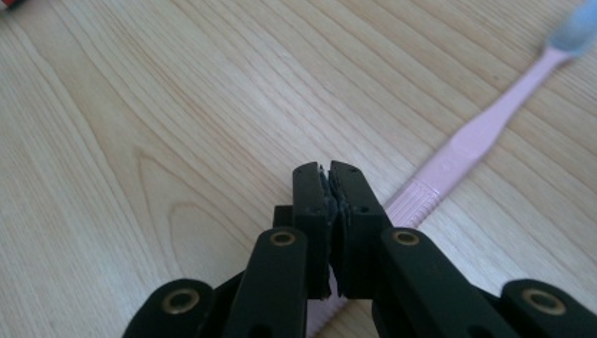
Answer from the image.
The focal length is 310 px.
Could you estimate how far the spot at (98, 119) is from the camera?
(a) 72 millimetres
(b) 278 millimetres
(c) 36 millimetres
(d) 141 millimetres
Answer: d
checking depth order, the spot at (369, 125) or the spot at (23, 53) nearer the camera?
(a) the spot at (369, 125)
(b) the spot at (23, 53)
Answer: a
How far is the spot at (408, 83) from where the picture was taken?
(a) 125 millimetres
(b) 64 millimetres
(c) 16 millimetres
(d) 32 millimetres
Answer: a
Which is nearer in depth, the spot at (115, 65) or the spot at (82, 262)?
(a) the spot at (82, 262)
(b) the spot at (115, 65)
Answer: a
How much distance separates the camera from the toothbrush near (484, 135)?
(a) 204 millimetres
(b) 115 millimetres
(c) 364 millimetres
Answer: b
